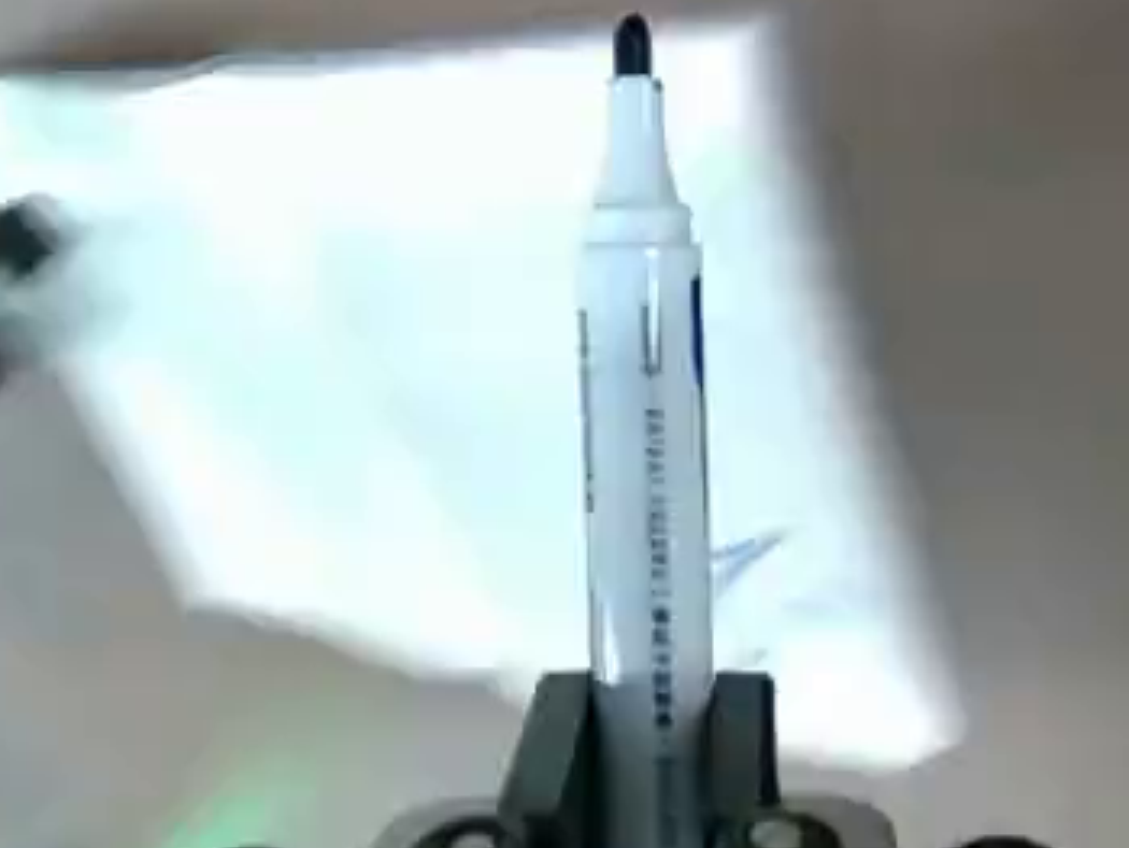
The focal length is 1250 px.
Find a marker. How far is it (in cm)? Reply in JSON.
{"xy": [640, 272], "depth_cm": 13.4}
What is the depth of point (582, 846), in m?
0.13
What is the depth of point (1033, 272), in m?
0.24
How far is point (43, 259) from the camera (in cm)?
35.8
